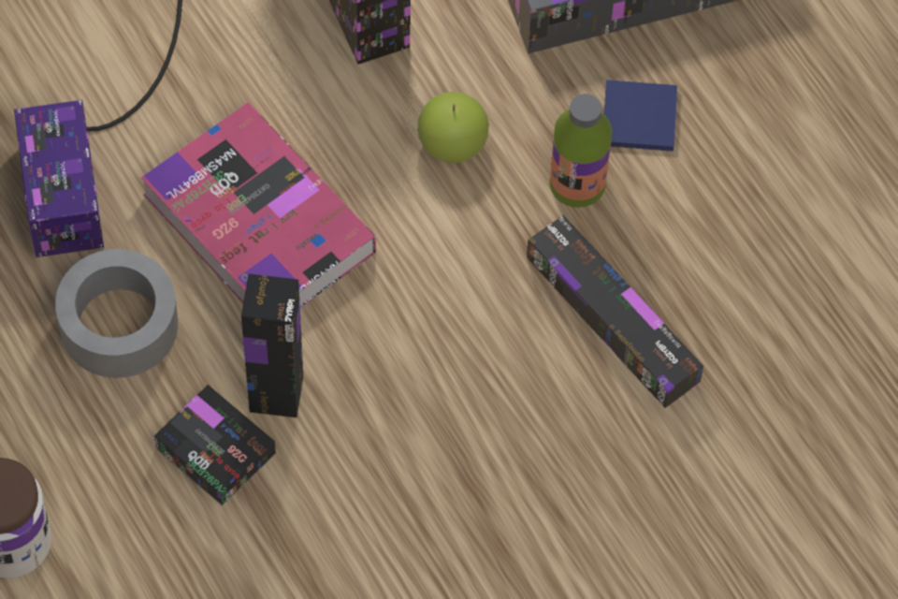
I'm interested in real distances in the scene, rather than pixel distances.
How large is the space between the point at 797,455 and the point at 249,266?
548 millimetres

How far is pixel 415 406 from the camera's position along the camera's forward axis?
9.965 ft

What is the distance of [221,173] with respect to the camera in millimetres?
3111

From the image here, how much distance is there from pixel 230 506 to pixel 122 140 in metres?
0.409

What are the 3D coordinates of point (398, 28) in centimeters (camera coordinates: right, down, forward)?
(-4.9, -26.7, 318.0)

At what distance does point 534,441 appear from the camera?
302.3cm

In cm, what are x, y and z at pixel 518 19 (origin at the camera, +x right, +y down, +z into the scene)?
(7.0, -28.0, 321.8)

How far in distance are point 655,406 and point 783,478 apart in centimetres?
13.9

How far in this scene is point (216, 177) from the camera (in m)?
3.109

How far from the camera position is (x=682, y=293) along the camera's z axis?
121.97 inches

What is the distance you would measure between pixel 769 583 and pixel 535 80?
576 millimetres

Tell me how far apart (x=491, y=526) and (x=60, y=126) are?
567 mm

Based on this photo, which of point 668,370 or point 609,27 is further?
point 609,27

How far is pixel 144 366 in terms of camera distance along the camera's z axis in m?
3.039

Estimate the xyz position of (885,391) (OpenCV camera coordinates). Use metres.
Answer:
(0.413, 0.087, 3.053)

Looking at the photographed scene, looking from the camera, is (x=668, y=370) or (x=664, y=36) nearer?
(x=668, y=370)

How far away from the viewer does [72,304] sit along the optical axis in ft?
9.930

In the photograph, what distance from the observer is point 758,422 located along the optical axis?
9.960 ft

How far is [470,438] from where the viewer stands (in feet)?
9.918

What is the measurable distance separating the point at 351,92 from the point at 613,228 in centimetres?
29.8
